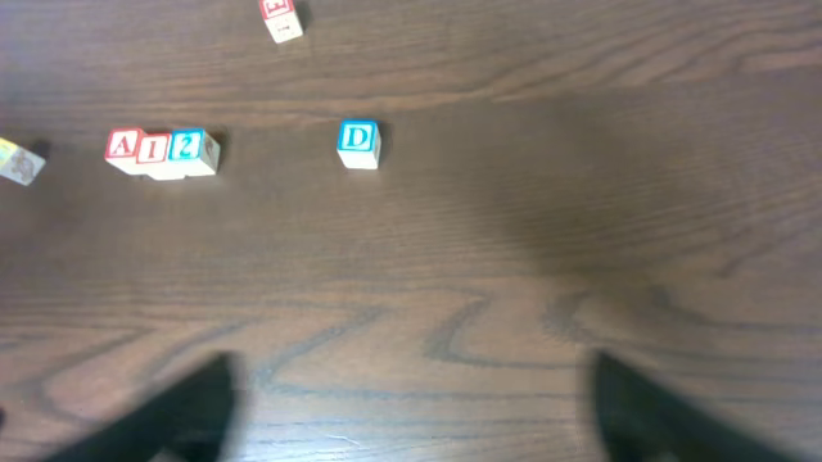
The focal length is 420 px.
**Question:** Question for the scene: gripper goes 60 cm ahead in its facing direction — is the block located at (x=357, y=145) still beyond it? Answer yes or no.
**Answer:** no

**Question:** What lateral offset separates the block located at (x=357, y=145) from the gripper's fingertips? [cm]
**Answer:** left 4.3

